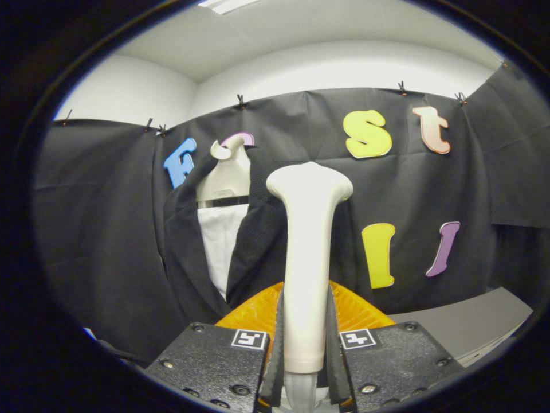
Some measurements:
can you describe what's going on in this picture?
a gripper is holding up a cream-white handheld object with a flared head in front of a black curtain. colorful letter cutouts are stuck on the curtain, and a dark jacket with something white inside it hangs on the left. the view is rounded with dark corners, like a fisheye lens.
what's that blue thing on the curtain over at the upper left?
it's a blue cutout of the letter f.
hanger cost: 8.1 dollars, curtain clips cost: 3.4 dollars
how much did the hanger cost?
the hanger cost 8.1 dollars.
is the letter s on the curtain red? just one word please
yellow
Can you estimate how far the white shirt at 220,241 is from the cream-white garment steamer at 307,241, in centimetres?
21.4cm
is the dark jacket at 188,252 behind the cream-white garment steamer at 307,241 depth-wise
Yes
